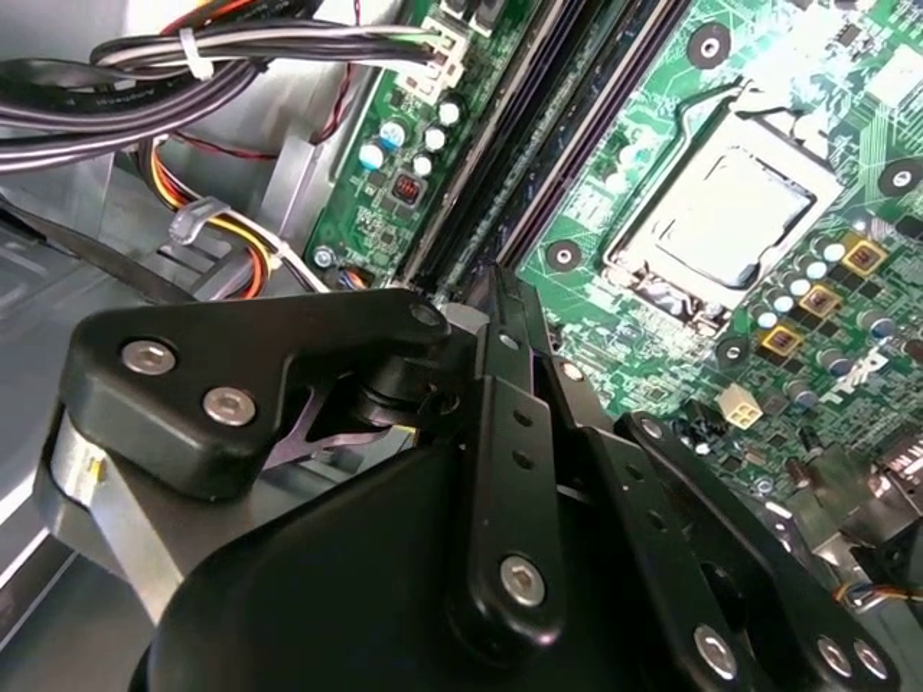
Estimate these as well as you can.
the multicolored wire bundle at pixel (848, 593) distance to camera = 21 cm
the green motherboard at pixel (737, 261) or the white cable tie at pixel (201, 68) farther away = the green motherboard
